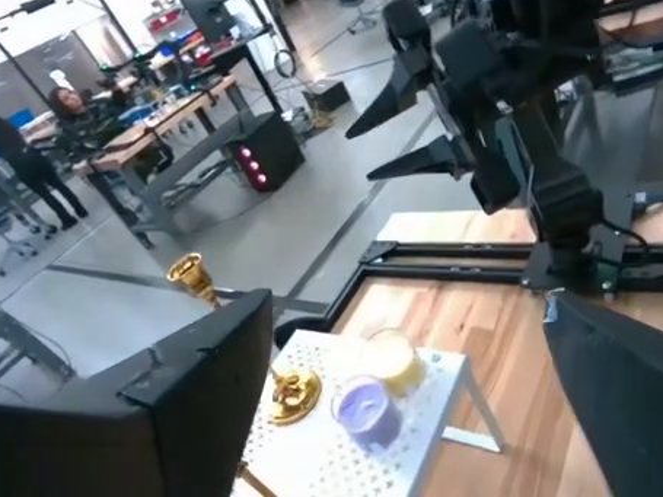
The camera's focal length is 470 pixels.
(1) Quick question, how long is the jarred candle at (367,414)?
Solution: ~6cm.
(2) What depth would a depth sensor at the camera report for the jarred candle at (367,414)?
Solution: ~41cm.
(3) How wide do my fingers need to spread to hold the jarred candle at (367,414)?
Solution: ~4cm.
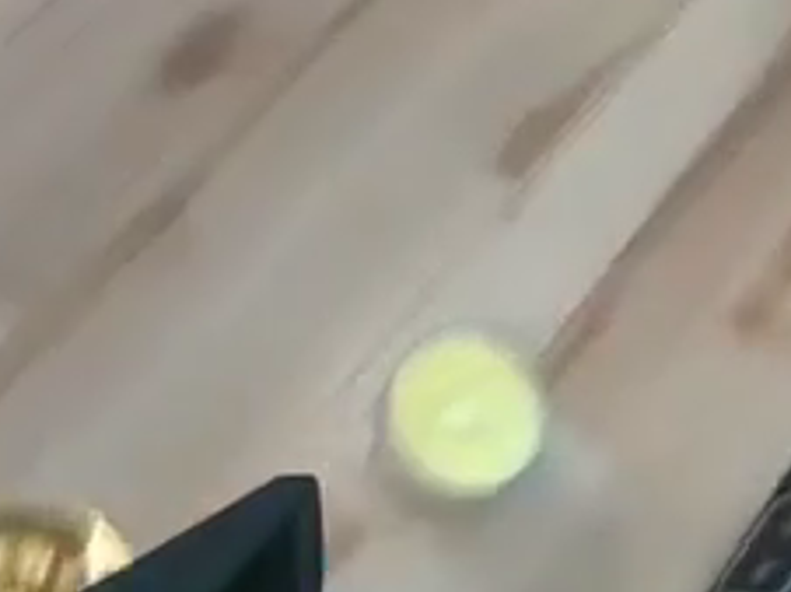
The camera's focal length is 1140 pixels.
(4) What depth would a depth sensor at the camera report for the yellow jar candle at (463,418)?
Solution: ~34cm.
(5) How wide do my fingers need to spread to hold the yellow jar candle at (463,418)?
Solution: ~5cm.
